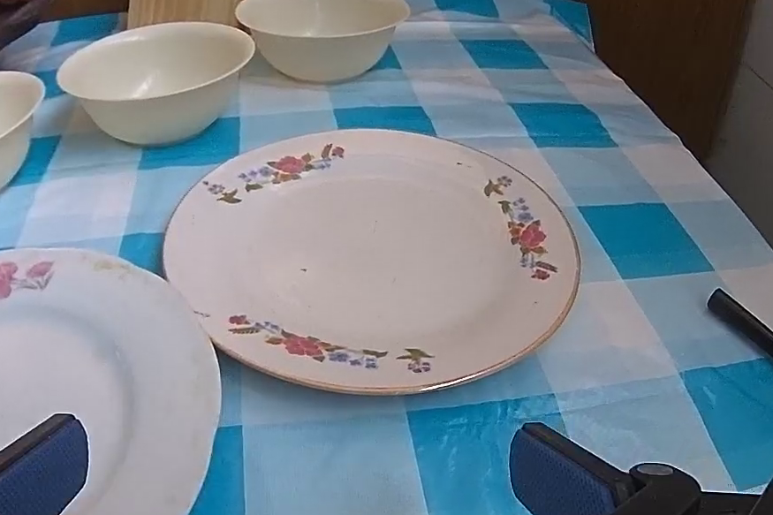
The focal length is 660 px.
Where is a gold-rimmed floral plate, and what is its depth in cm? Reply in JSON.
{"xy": [371, 258], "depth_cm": 27.8}
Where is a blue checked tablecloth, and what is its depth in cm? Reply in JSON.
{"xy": [613, 119], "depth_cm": 38.5}
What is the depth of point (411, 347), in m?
0.232
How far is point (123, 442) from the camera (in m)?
0.205
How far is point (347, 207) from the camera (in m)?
0.306
